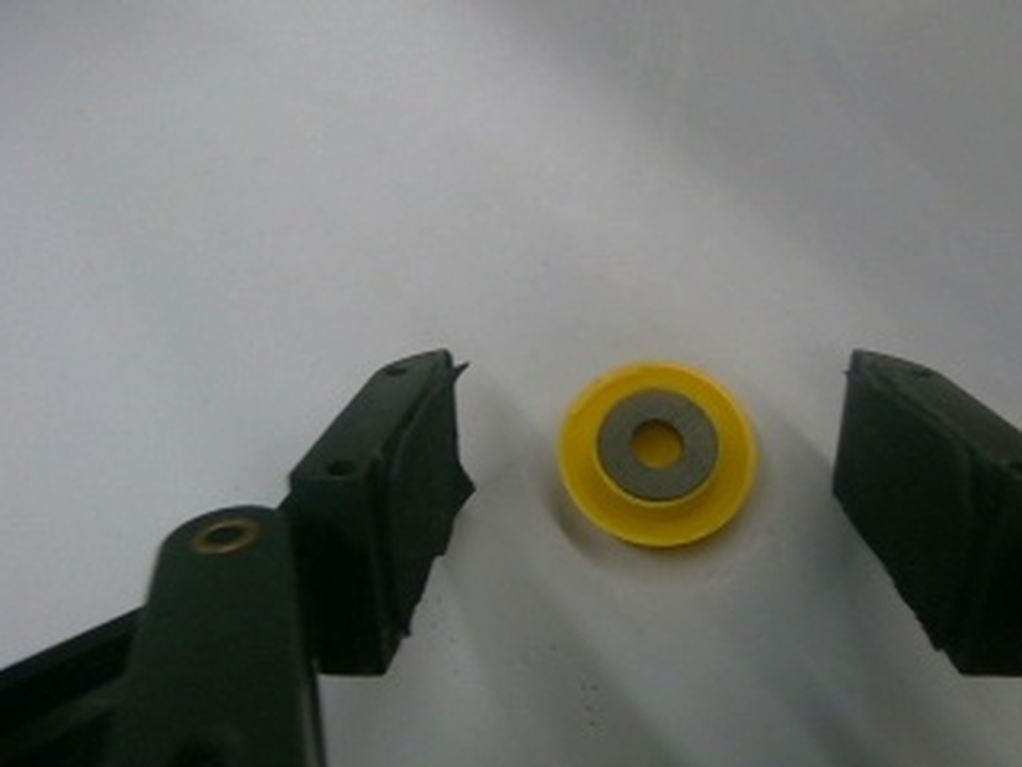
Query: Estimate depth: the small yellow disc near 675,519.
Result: about 9.9 cm
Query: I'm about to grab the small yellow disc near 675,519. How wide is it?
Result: about 2.9 cm
